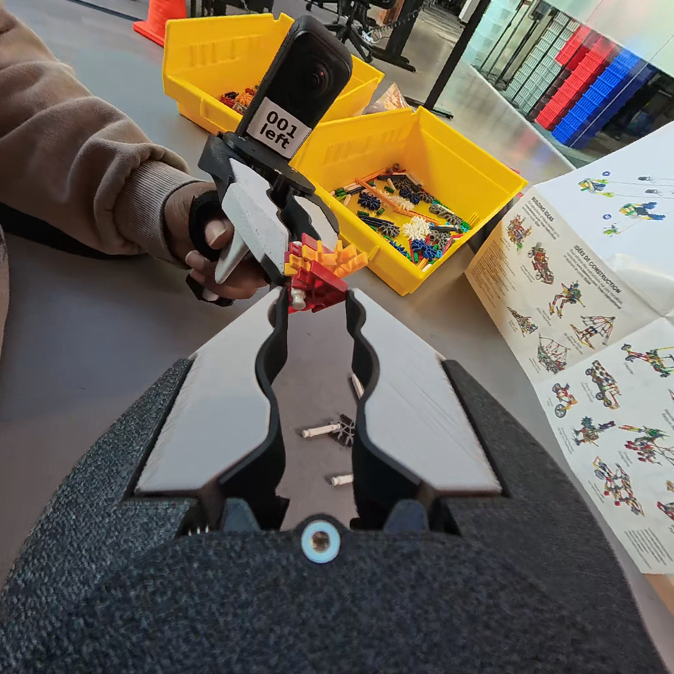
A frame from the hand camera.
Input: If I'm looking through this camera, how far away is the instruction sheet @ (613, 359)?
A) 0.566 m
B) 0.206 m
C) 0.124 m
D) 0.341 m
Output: D
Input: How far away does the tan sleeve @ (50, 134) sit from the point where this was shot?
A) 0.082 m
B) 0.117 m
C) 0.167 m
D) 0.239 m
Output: D
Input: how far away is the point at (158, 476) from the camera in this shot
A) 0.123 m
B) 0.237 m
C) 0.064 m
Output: C
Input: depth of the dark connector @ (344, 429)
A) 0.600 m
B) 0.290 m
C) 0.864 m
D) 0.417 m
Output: B
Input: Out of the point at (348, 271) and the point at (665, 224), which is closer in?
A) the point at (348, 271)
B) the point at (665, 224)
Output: A
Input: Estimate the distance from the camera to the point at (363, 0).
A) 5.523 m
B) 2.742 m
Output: B
